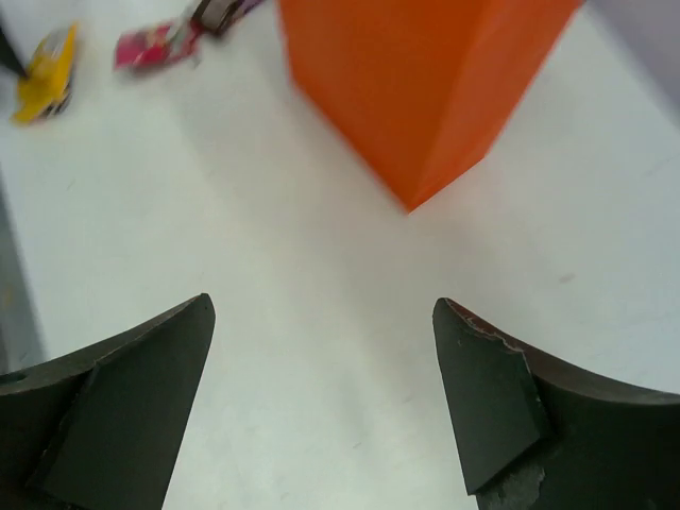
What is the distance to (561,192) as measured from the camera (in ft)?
1.42

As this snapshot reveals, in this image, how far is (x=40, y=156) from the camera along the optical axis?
0.44 meters

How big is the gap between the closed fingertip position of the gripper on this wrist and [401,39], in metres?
0.19

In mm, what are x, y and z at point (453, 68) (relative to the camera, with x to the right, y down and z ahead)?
(64, -109, 234)

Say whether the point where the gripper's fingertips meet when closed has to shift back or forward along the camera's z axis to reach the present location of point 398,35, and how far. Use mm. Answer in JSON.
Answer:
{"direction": "forward", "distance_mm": 102}

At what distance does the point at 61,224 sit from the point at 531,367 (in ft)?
1.54

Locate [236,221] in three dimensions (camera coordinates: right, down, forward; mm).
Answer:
(-105, -40, 422)

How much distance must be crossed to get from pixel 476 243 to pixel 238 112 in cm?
29.4

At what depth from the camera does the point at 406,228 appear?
420mm

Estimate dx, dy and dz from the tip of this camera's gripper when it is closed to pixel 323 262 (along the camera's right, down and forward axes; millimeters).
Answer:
(-10, -15, 260)

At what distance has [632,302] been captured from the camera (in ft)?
1.31

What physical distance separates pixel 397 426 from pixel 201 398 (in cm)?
17.7

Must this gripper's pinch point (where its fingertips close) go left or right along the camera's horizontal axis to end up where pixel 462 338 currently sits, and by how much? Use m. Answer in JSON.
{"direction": "right", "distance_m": 0.041}

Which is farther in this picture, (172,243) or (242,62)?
(242,62)

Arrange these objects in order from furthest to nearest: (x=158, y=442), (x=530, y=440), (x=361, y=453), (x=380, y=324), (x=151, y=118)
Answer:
(x=151, y=118)
(x=380, y=324)
(x=361, y=453)
(x=158, y=442)
(x=530, y=440)

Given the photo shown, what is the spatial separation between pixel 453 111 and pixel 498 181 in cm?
18.7

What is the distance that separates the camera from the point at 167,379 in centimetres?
11.0

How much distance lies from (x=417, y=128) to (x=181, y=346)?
0.25m

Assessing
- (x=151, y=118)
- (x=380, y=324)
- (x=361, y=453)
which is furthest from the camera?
(x=151, y=118)

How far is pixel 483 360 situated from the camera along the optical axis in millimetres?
100

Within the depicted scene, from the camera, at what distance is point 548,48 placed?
0.30 meters

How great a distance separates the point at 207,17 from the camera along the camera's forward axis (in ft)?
1.55

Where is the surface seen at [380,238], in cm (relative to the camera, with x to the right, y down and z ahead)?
(4.0, -2.3, 41.7)

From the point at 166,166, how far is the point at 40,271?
160 mm

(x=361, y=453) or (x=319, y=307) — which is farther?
(x=319, y=307)

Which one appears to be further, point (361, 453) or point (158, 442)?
point (361, 453)

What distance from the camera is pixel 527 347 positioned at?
0.10m
